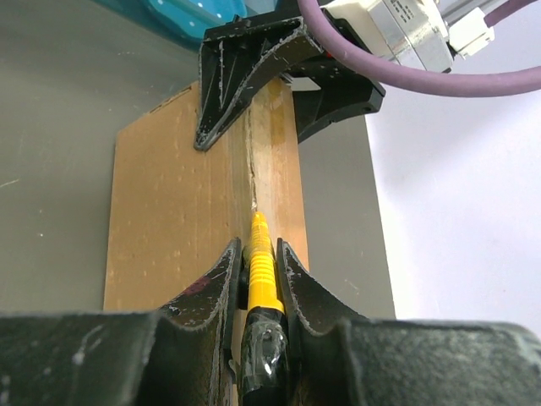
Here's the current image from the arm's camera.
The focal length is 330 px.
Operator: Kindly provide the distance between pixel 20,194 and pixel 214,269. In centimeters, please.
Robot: Best guess: 26.6 centimeters.
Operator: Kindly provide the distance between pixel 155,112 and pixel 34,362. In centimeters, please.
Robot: Best guess: 30.7 centimeters.
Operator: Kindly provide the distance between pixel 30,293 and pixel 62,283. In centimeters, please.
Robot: Best guess: 2.5 centimeters.
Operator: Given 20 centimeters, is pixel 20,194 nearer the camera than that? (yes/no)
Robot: No
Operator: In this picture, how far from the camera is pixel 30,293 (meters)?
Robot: I'd estimate 0.275 meters.
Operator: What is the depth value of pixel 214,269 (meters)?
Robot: Approximately 0.116 meters.
